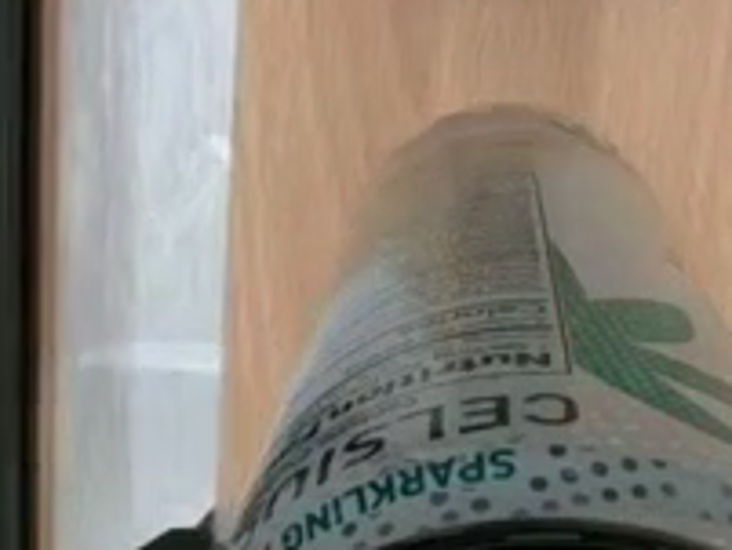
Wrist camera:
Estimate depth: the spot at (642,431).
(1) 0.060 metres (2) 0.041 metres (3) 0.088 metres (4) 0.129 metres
(3) 0.088 metres
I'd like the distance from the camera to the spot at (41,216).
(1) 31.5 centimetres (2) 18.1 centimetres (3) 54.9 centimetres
(1) 31.5 centimetres
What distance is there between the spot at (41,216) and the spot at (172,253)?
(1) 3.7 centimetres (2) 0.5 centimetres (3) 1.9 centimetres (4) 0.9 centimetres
(1) 3.7 centimetres
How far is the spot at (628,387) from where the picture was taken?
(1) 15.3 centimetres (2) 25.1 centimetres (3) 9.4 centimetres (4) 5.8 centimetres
(3) 9.4 centimetres
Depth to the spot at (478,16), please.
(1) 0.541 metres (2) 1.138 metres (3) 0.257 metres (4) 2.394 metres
(3) 0.257 metres
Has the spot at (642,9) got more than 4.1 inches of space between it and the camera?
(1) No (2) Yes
(2) Yes
